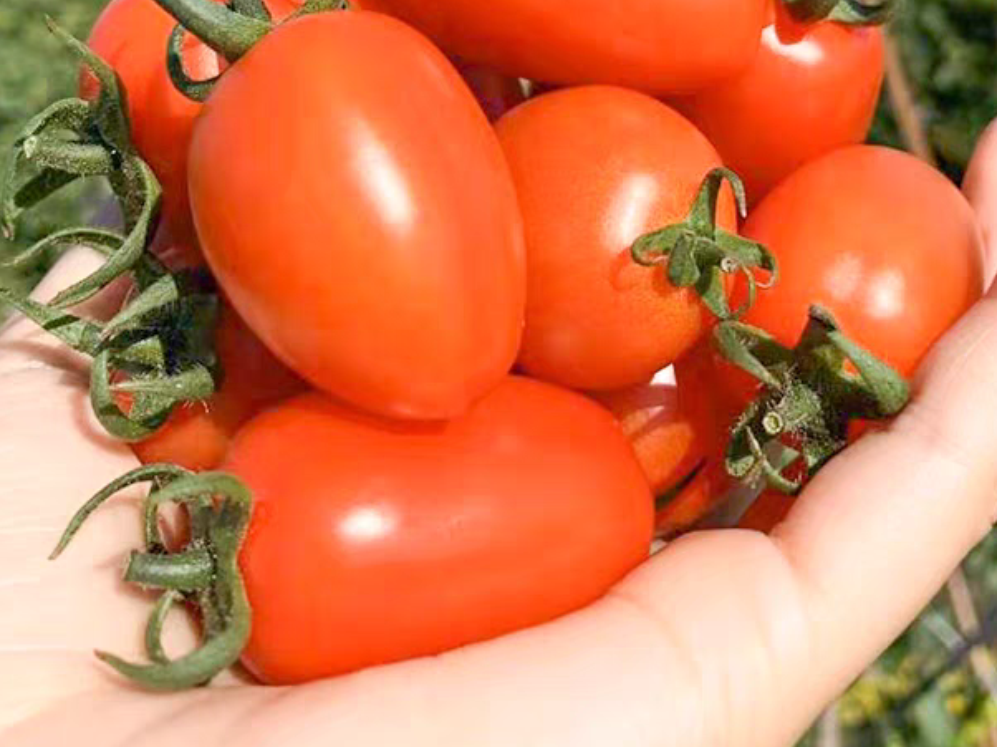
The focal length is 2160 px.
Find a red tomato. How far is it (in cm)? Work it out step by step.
Position in the image: (431, 527)
Opposite edges: (242, 567), (643, 481)
Apparent size = √((643 - 242)² + (567 - 481)²) = 410 px
True size ≈ 4.6 cm
Depth = focal length × true size / apparent size = 2160 × 4.6 / 410 = 24.2 cm
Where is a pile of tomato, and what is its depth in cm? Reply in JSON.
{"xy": [484, 231], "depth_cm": 23.9}
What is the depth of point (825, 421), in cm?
25.4
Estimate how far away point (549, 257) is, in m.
0.253
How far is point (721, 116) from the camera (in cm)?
28.2
